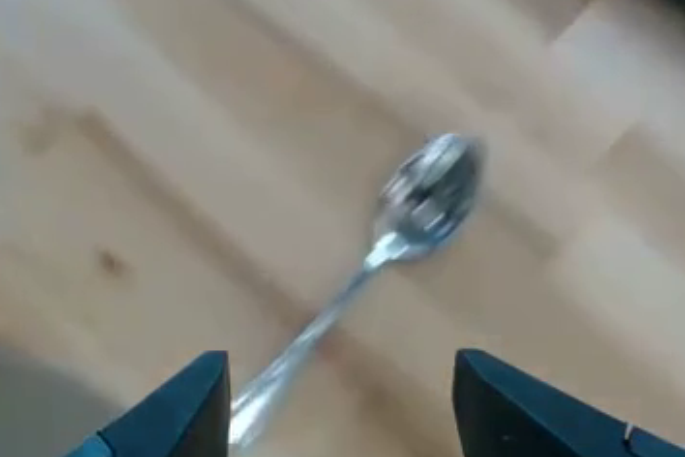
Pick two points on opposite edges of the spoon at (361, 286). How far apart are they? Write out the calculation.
Actual size ≈ 17.5 cm
Endpoints: (241, 448), (472, 139)
Size in pixels = sqrt((472 - 241)^2 + (448 - 139)^2) = 386 px
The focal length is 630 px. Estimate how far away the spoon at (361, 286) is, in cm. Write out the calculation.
Depth = focal length * actual size / size in pixels = 630 * 17.5 / 386 = 28.6 cm
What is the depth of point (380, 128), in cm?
31.0
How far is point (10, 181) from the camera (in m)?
0.321
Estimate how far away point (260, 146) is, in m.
0.314
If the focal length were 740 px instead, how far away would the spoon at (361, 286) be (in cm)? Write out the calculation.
Depth = focal length * actual size / size in pixels = 740 * 17.5 / 386 = 33.5 cm
